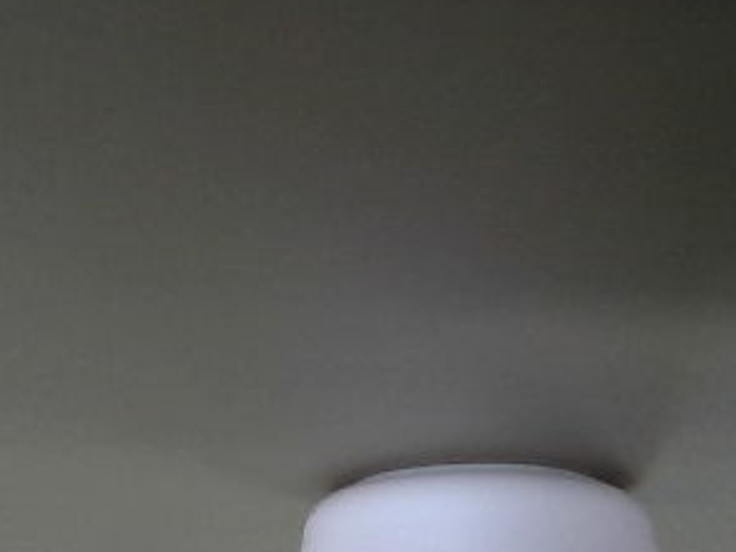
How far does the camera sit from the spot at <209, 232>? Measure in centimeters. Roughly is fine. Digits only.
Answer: 10
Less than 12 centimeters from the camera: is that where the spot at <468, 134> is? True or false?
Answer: true
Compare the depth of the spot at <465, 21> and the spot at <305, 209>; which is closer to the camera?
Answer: spot at <465, 21>
